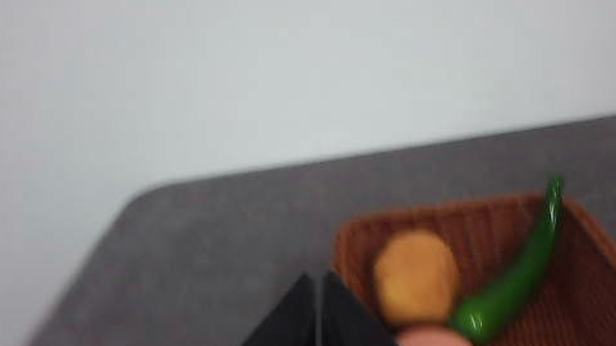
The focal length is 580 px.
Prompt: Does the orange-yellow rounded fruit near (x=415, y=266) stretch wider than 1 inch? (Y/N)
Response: Y

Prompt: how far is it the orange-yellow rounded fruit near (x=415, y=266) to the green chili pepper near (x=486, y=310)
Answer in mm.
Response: 54 millimetres

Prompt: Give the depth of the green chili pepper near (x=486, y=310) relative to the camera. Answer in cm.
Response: Approximately 39.3 centimetres.

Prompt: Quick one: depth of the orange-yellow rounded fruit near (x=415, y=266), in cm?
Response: The camera is 40.8 centimetres from the orange-yellow rounded fruit near (x=415, y=266).

